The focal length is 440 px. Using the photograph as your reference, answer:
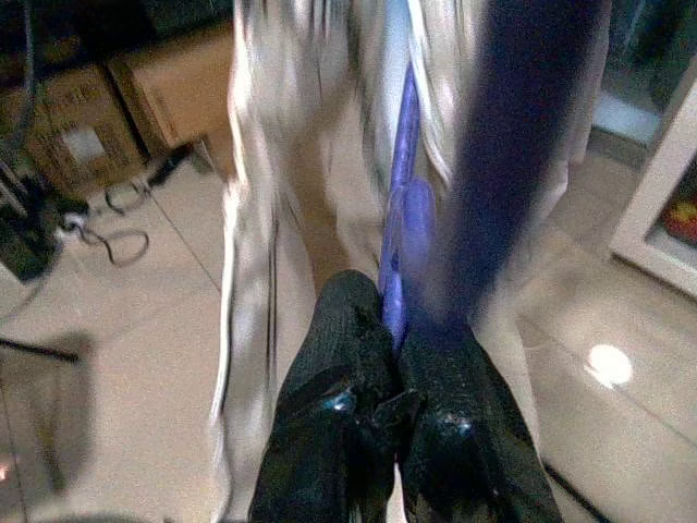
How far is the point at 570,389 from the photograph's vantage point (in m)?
0.904

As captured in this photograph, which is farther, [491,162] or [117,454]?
[117,454]

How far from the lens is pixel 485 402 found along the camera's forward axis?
0.201 feet

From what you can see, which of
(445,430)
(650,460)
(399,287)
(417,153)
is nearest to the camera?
(445,430)

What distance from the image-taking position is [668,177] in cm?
89.2

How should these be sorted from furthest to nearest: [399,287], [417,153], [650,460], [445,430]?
[650,460] → [417,153] → [399,287] → [445,430]

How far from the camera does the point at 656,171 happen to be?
90.0cm

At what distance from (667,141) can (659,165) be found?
1.97 inches

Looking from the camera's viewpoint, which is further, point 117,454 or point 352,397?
point 117,454

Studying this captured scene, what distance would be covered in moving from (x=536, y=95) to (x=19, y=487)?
112.2cm

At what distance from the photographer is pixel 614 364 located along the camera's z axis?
0.924 m

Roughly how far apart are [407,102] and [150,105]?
120.3 centimetres

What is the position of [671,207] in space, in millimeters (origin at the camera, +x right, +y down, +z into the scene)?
(732, -114, 998)

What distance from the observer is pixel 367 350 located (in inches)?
2.65

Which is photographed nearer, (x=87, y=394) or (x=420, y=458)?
(x=420, y=458)

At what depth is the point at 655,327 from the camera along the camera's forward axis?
0.961 metres

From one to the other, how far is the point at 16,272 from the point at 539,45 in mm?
1475

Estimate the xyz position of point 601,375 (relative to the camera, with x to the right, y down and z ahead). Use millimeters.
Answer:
(525, 243, 913)

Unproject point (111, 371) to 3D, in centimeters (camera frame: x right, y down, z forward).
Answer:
(-51.8, 24.8, 96.9)

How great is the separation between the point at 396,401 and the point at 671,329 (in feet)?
3.724

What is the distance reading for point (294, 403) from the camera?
0.062 meters

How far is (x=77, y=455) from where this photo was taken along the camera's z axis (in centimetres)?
86.8
